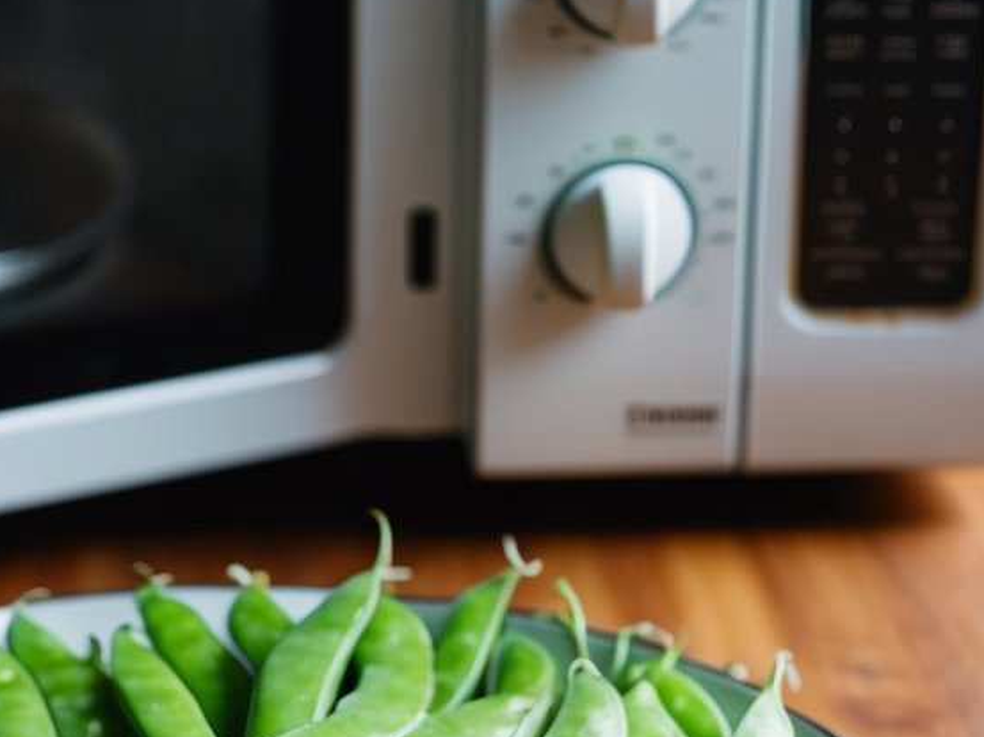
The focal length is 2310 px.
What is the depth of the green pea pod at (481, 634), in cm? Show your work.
Endpoints: (517, 546), (430, 711)
True size ≈ 6.8 cm
Apparent size = √((517 - 430)² + (711 - 546)²) = 187 px
Distance from the camera = focal length × true size / apparent size = 2310 × 6.8 / 187 = 84.0 cm
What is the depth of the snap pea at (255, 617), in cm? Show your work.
Endpoints: (229, 566), (273, 646)
True size ≈ 3.4 cm
Apparent size = √((273 - 229)² + (646 - 566)²) = 91 px
Distance from the camera = focal length × true size / apparent size = 2310 × 3.4 / 91 = 86.3 cm
